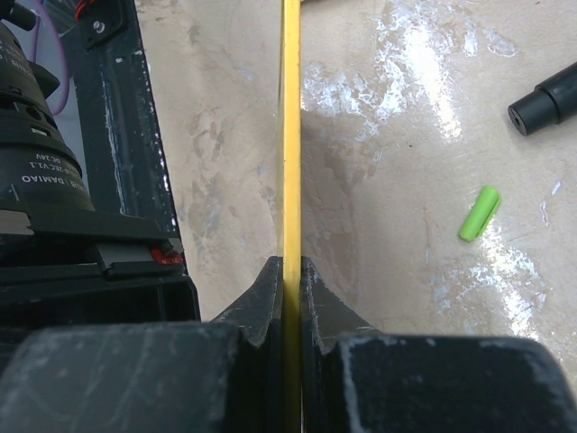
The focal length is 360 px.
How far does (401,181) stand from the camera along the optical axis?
28.7 cm

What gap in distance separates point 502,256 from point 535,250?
0.069 feet

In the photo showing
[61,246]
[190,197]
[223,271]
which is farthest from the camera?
[190,197]

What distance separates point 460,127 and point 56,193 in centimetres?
26.7

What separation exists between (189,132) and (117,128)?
4.06 inches

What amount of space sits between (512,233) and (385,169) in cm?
10.5

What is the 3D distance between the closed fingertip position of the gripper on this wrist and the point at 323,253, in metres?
0.160

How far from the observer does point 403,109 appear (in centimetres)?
29.1

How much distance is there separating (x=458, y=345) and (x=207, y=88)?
1.271 ft

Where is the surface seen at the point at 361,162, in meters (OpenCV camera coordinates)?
(0.056, -0.050, 0.301)

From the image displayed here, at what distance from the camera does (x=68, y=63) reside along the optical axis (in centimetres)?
45.5

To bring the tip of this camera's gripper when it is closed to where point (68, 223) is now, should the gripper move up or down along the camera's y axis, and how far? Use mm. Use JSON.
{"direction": "up", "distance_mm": 18}

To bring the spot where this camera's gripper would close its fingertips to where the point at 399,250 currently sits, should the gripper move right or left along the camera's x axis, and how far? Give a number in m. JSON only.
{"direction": "right", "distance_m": 0.084}

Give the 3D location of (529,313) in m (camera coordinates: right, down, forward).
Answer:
(0.164, 0.064, 0.245)

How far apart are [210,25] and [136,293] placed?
13.78 inches

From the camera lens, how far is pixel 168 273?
14.4 centimetres

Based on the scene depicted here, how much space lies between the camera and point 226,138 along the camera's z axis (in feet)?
1.171

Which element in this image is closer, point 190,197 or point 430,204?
point 430,204

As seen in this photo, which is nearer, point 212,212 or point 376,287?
point 376,287

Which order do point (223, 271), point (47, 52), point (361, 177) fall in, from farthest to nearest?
point (47, 52) > point (223, 271) > point (361, 177)

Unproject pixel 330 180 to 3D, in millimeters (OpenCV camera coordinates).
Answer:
(30, -36, 310)

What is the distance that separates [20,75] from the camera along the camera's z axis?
0.145m

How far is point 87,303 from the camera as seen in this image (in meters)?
0.104

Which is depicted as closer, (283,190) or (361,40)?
(283,190)

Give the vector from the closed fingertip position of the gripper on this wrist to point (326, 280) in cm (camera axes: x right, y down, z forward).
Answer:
(2.8, 3.2, 15.4)

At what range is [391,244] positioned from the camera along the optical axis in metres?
0.286

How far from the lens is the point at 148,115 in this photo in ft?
1.307
